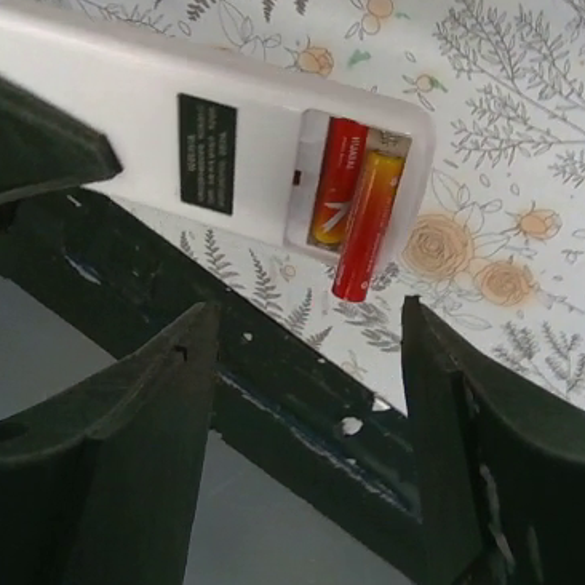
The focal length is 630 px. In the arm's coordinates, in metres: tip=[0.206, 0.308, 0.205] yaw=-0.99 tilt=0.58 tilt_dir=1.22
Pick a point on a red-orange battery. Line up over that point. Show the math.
Red-orange battery: pixel (381, 178)
Going straight down, the gripper lands at: (351, 260)
Gap right in the picture ≈ 0.006 m
Gap up in the picture ≈ 0.024 m
Picture right, in the arm's axes = (cos(yaw), sin(yaw)) = (cos(-0.99), sin(-0.99)) = (0.549, -0.836)
Picture up, in the arm's axes = (-sin(yaw), cos(yaw)) = (0.836, 0.549)
Move = gap right × picture right + gap up × picture up = 0.006 × (0.549, -0.836) + 0.024 × (0.836, 0.549) = (0.023, 0.008) m
Target = tip + move = (0.206, 0.308) + (0.023, 0.008) = (0.229, 0.316) m
Length of the move = √(0.023² + 0.008²) = 0.024 m
Lined up before the move (within 0.02 m)? 0.024 ≥ 0.02, so no
